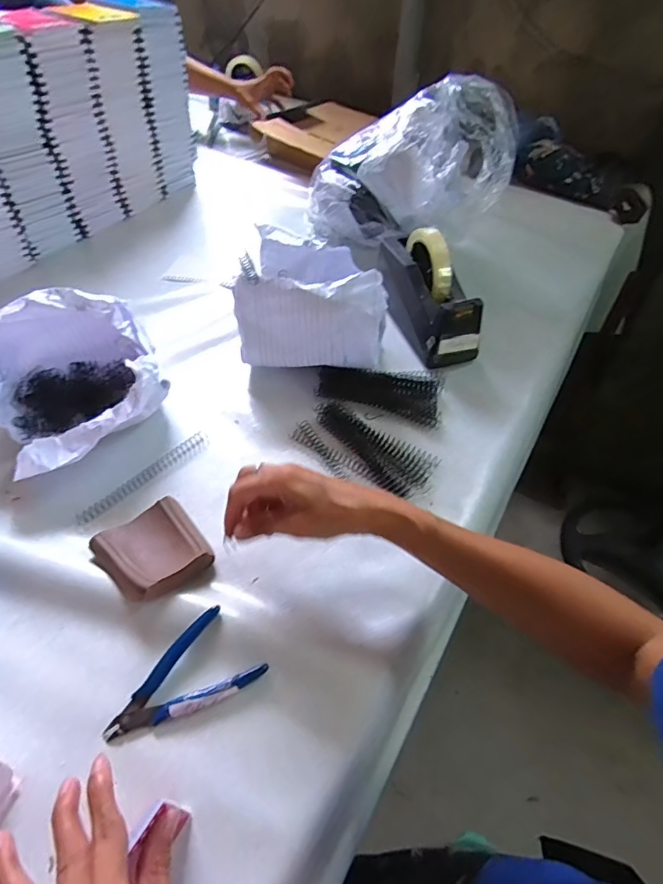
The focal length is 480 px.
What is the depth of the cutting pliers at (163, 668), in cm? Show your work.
Edges: (104, 738), (268, 666)
Actual size parallel to the image plane ≈ 14.4 cm
Size in pixels = √((268 - 104)² + (738 - 666)²) = 179 px
Distance = focal length × actual size / size in pixels = 480 × 14.4 / 179 = 38.6 cm
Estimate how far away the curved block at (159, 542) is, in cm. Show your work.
Edges: (109, 578), (198, 529)
Actual size parallel to the image plane ≈ 9.5 cm
Size in pixels = √((198 - 109)² + (578 - 529)²) = 102 px
Distance = focal length × actual size / size in pixels = 480 × 9.5 / 102 = 44.7 cm
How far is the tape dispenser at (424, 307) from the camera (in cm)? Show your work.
Edges: (392, 235), (468, 362)
Actual size parallel to the image plane ≈ 20.4 cm
Size in pixels = √((468 - 392)² + (362 - 235)²) = 148 px
Distance = focal length × actual size / size in pixels = 480 × 20.4 / 148 = 66.2 cm
